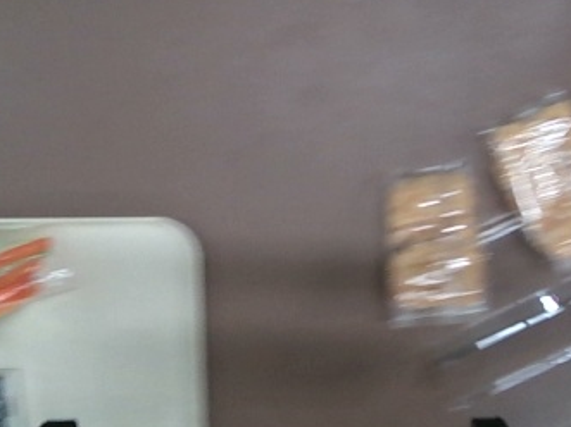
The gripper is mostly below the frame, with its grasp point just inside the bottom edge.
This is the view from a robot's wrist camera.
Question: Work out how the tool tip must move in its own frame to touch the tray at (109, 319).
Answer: Left by 16.3 cm, then down by 9.2 cm, then forward by 36.4 cm

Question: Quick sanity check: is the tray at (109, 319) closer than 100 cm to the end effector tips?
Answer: Yep

